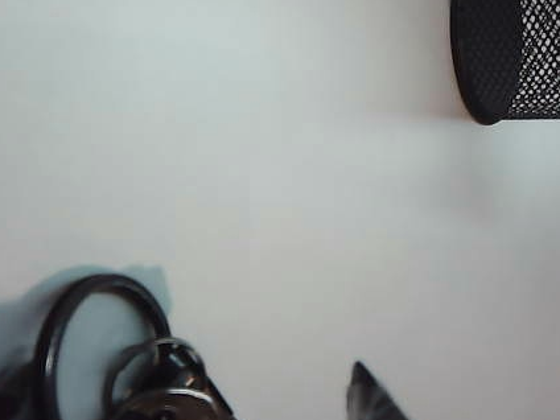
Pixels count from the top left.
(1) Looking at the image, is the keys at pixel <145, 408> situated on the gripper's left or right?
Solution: Left.
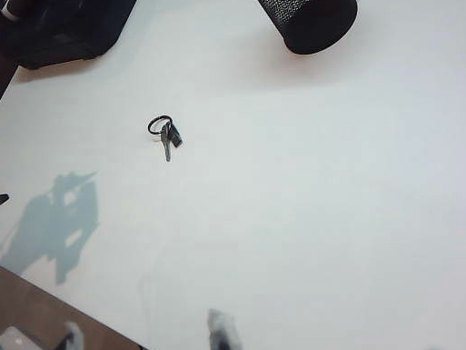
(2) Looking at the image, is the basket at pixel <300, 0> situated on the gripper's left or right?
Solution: Right.
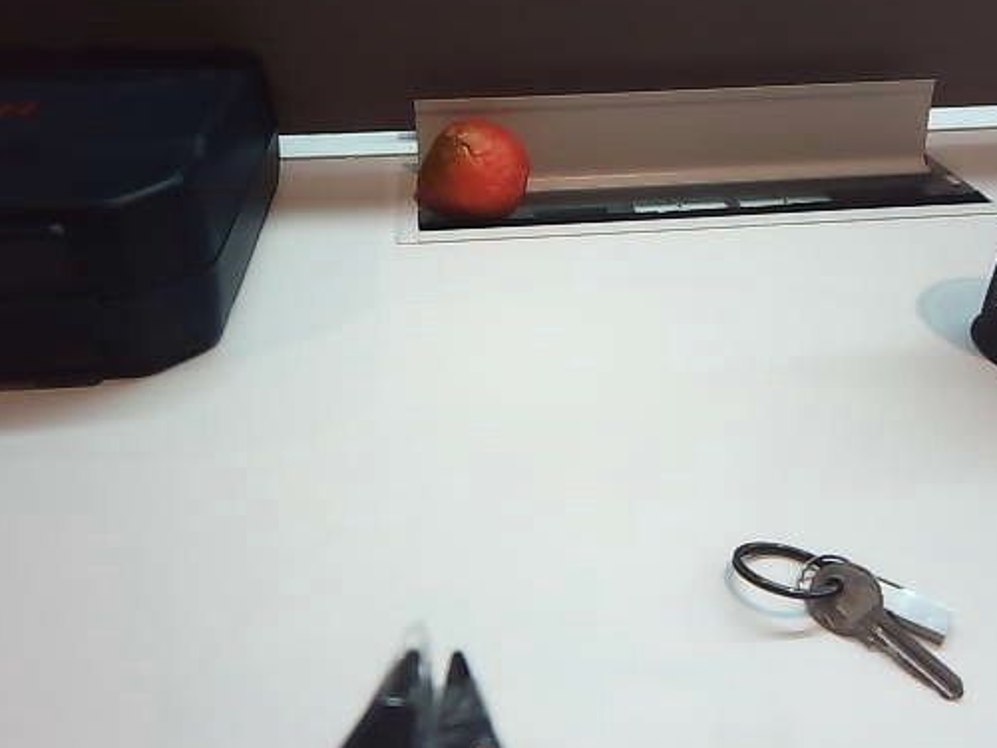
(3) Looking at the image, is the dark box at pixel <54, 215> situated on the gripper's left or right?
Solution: Left.
